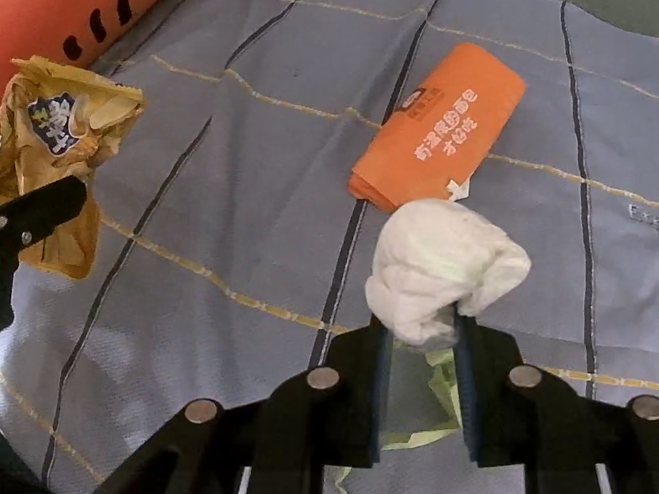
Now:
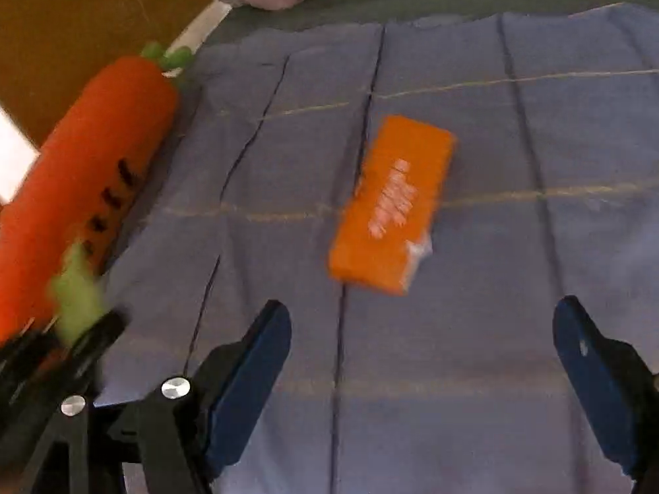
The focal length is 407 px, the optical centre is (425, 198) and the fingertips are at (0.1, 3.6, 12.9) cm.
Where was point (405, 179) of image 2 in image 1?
[468, 110]
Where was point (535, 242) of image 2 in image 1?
[573, 224]
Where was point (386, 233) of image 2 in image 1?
[430, 158]
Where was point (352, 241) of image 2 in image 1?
[390, 153]
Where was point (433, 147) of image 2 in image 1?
[505, 89]
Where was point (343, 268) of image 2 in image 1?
[366, 181]
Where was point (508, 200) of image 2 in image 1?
[551, 175]
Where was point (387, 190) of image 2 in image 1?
[446, 114]
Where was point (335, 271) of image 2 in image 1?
[356, 181]
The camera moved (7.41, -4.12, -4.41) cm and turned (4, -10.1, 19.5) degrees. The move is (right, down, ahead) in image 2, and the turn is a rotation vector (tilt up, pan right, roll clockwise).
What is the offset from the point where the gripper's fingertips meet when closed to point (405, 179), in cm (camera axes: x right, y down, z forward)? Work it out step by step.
Match in image 1: (468, 110)
Lens distortion: small
With the camera's turn undone = (468, 110) rotated by (-4, 10.1, -19.5) degrees = (512, 115)
Parallax in x = 512 - 405 = 107 px
Pixels from centre = 512 - 425 = 87 px
Depth = (focal length * move right - pixels from centre * move ahead) / parallax = (407 * 7.41 - 87 * (-4.41)) / 107 = (3015.87 - (-383.67)) / 107 = 3399.54 / 107 = 31.8 cm
Right of the camera = (x - centre x) * depth / focal length = (405 - 425) * 31.8 / 407 = -1.6 cm
Down from the camera = (y - centre y) * depth / focal length = (179 - 198) * 31.8 / 407 = -1.5 cm
From the fingertips = (right, down, depth) - fingertips = (-1.6, -1.5, 31.8) - (0.1, 3.6, 12.9) = (-1.7, -5.1, 18.9) cm
If I closed now, would that point be between the fingertips? no
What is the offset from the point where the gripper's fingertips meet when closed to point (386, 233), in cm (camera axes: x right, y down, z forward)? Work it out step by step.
Match in image 1: (430, 158)
Lens distortion: small
With the camera's turn undone = (430, 158) rotated by (-4, 10.1, -19.5) degrees = (492, 174)
Parallax in x = 492 - 386 = 106 px
Pixels from centre = 492 - 425 = 67 px
Depth = (focal length * move right - pixels from centre * move ahead) / parallax = (407 * 7.41 - 67 * (-4.41)) / 106 = (3015.87 - (-295.47)) / 106 = 3311.34 / 106 = 31.2 cm
Right of the camera = (x - centre x) * depth / focal length = (386 - 425) * 31.2 / 407 = -3.0 cm
Down from the camera = (y - centre y) * depth / focal length = (233 - 198) * 31.2 / 407 = 2.7 cm
From the fingertips = (right, down, depth) - fingertips = (-3.0, 2.7, 31.2) - (0.1, 3.6, 12.9) = (-3.1, -0.9, 18.3) cm
If I closed now, would that point be between the fingertips? no
